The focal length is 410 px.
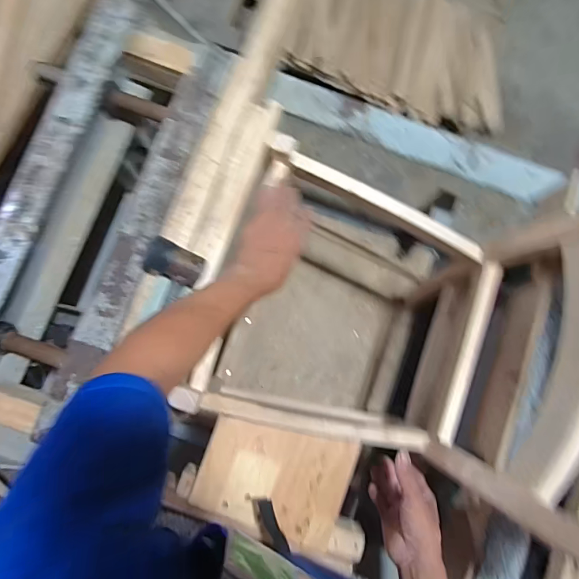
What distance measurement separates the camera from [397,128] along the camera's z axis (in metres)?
0.852

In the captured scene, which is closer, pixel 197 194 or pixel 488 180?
pixel 197 194

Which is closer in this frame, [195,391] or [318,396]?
[195,391]

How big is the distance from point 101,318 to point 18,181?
25.2 centimetres

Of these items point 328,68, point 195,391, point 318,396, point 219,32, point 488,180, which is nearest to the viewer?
point 195,391

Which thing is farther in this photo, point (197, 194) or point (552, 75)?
point (552, 75)

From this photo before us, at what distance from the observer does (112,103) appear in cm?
70.9

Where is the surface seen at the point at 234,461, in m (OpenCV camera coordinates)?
(-0.083, 0.261, 0.615)

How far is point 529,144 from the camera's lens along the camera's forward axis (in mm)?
1806

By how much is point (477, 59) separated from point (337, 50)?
0.507 meters

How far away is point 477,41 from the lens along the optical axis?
1530mm

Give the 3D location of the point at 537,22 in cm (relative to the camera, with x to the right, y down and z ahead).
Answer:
(102.0, -109.3, 174.5)

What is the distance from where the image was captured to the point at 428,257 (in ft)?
4.151

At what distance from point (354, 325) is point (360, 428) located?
2.022 feet

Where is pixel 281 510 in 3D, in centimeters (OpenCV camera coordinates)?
(-1.2, 33.4, 61.0)

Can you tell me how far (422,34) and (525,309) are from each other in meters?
1.222

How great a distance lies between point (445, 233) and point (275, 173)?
30.4cm

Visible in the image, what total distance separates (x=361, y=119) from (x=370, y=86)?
0.753 m

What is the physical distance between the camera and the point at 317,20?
4.796 feet

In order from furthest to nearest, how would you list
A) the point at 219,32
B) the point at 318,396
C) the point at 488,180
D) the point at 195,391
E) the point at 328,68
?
1. the point at 219,32
2. the point at 328,68
3. the point at 318,396
4. the point at 488,180
5. the point at 195,391

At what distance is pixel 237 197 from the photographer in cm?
66.2

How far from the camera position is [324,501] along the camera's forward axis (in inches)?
24.15

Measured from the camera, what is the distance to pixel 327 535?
0.602m
